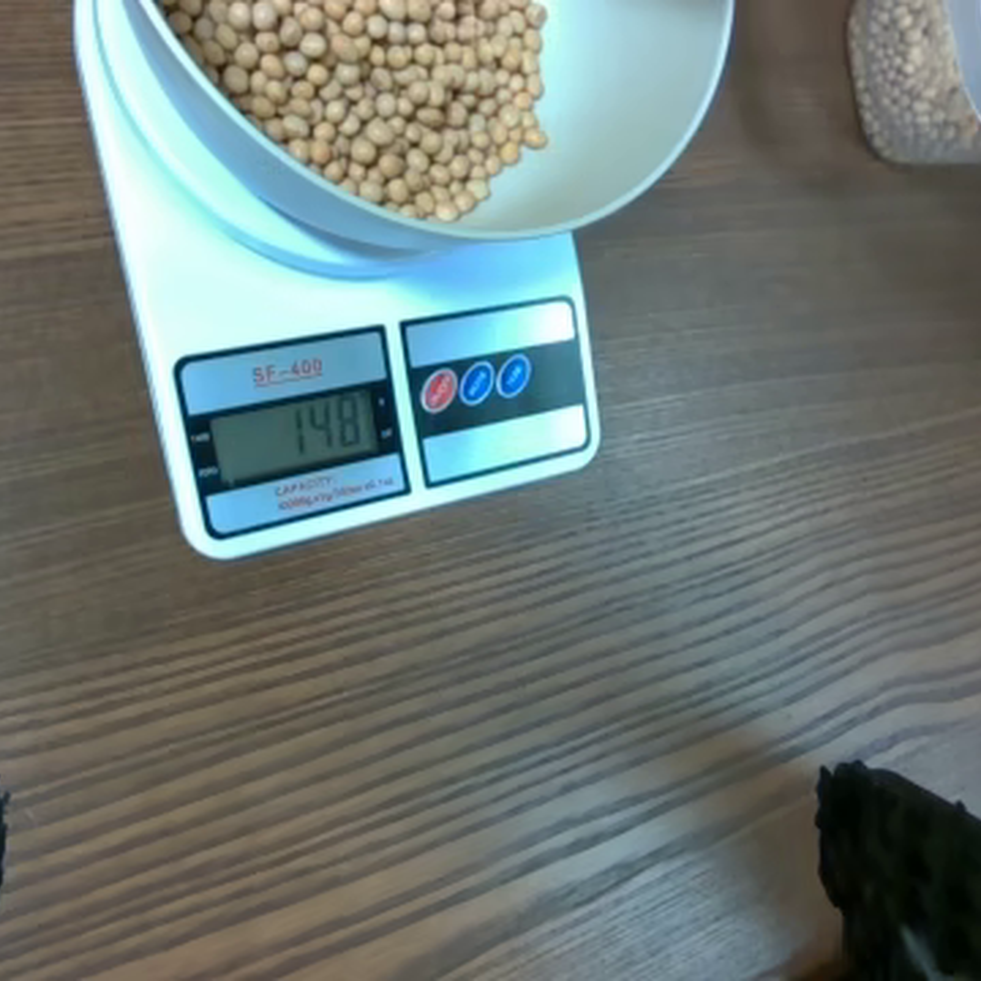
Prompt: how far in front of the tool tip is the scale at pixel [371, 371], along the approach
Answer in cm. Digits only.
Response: 20.0

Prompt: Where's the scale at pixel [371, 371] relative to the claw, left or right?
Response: left

